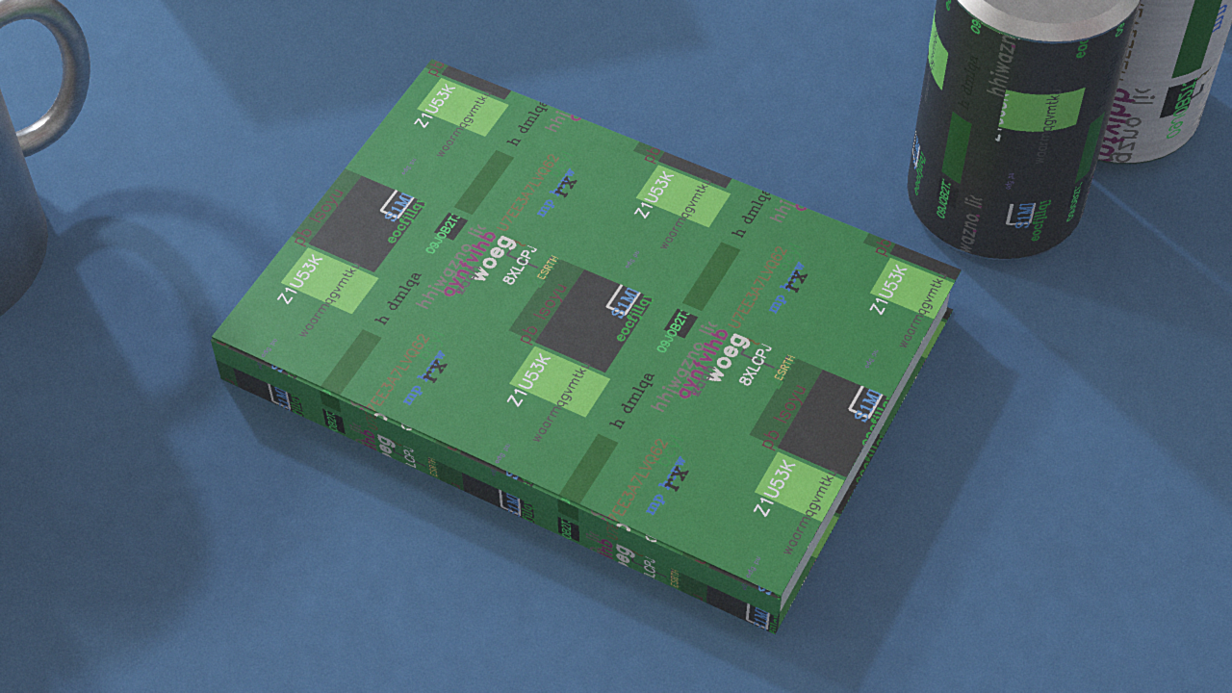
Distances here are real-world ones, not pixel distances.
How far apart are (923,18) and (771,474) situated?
0.24 meters

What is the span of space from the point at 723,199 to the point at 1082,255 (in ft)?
0.44

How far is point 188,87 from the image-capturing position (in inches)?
32.97

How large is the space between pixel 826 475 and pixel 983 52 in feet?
0.49

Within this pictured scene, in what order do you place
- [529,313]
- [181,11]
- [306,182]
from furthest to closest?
[181,11]
[306,182]
[529,313]

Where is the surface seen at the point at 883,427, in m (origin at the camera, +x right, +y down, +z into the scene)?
(0.092, 0.028, 0.741)

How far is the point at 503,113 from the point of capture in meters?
0.80

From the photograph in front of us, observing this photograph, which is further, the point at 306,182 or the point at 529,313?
the point at 306,182

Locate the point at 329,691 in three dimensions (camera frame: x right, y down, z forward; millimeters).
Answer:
(-91, 110, 685)

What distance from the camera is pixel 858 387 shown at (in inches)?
28.47

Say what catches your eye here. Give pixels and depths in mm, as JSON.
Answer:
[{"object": "book", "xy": [594, 338], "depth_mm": 736}]

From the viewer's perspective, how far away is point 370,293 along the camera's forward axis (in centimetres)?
74.7

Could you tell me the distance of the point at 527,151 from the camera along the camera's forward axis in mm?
785

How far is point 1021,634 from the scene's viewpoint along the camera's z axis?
0.69 meters

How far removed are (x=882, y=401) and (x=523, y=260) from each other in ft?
0.45

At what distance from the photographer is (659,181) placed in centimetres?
77.6

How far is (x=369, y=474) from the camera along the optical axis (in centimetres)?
73.2

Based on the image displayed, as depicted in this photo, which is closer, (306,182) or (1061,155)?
(1061,155)
